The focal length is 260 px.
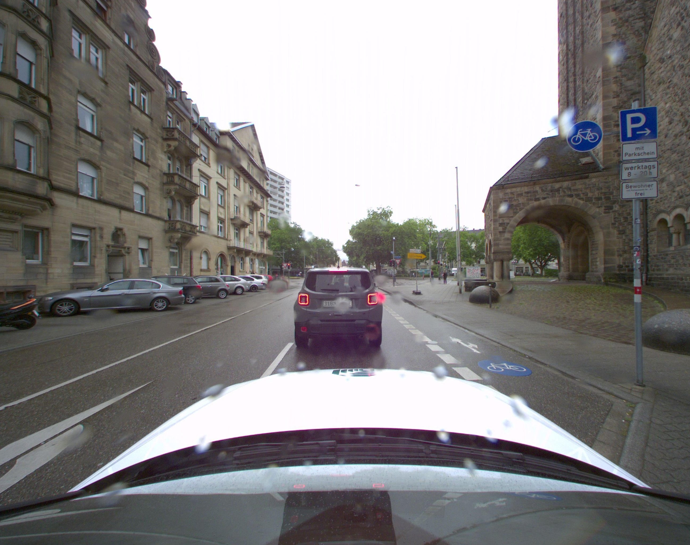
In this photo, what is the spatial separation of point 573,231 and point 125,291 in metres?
26.7

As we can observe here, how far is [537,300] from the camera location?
10734mm

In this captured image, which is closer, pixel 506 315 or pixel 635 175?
pixel 635 175

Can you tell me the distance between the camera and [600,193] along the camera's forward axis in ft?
47.4

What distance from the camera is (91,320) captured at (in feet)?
29.5

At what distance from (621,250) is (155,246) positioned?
29.8m

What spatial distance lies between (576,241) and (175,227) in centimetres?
3008

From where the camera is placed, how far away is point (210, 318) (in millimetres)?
9312

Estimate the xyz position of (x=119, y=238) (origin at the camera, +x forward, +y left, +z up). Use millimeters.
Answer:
(16567, 14809, 2035)

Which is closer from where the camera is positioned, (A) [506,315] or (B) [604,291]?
(A) [506,315]

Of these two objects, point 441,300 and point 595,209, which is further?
point 595,209

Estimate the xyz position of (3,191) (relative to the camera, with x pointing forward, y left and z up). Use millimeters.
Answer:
(10047, 13480, 3047)

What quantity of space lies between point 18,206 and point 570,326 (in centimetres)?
2029

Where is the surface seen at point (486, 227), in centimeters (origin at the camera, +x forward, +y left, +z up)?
(2147, -1138, 358)

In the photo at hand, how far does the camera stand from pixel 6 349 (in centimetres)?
570

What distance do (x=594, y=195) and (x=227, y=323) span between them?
19.7 meters

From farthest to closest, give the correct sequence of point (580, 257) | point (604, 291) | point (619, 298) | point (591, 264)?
point (580, 257) > point (591, 264) > point (604, 291) > point (619, 298)

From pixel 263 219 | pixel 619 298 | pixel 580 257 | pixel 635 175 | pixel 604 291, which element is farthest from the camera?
pixel 263 219

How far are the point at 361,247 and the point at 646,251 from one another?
61.0 m

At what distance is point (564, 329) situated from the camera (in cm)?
648

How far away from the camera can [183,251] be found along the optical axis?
22599mm

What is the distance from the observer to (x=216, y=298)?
55.3 feet

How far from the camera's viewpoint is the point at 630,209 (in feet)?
45.8
